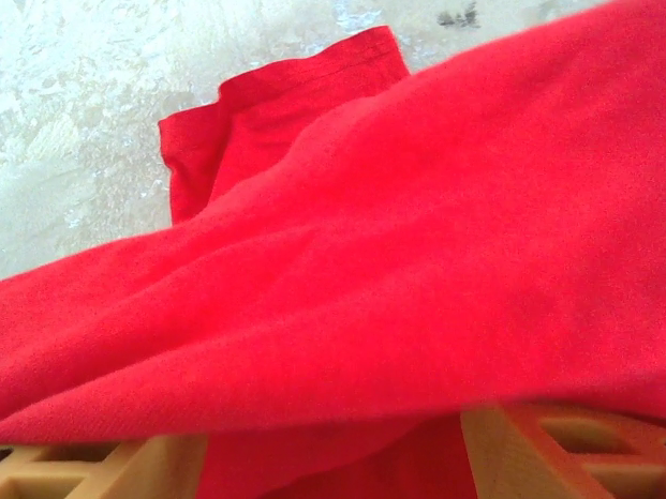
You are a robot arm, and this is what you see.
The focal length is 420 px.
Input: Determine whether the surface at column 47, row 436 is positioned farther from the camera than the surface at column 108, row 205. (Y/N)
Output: N
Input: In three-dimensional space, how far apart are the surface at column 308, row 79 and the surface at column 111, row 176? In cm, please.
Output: 13.4
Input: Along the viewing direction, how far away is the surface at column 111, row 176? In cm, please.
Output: 24.8
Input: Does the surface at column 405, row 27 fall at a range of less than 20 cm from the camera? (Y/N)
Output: N
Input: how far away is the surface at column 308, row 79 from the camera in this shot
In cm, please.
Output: 26.1
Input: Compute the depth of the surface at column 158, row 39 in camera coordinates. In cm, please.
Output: 27.1
